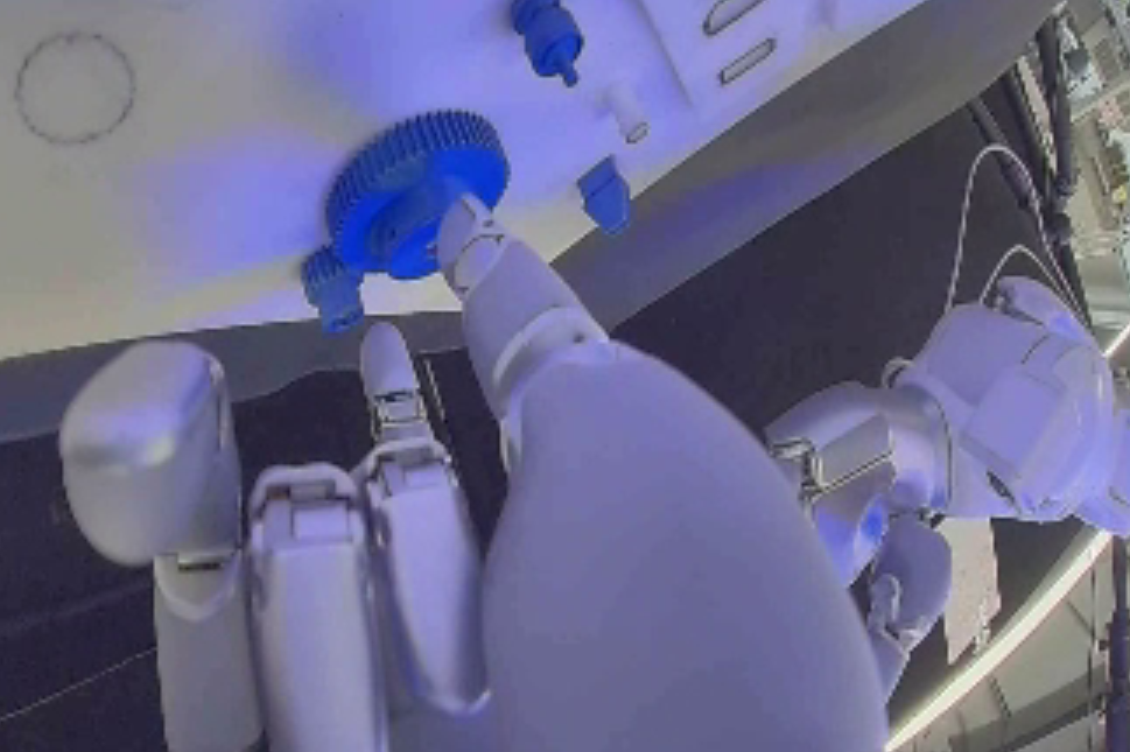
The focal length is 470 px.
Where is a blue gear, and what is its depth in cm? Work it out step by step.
Position in the image: (390, 204)
Endpoints: (345, 265), (482, 120)
Apparent size = √((482 - 345)² + (265 - 120)²) = 199 px
True size ≈ 5.8 cm
Depth = focal length × true size / apparent size = 470 × 5.8 / 199 = 13.7 cm
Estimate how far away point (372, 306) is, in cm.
22.4
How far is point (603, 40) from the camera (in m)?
0.127
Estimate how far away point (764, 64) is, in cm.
15.6
